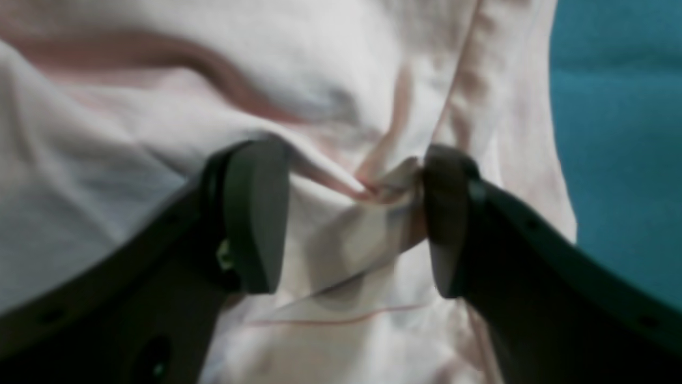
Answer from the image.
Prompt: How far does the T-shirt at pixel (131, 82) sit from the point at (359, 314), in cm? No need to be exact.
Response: 9 cm

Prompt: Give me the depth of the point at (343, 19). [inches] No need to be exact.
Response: 4 in

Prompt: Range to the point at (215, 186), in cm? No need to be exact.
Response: 8 cm

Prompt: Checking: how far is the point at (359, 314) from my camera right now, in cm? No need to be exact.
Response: 12 cm

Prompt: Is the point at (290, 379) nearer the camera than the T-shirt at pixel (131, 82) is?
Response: Nope

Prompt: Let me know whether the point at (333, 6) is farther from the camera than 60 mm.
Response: Yep

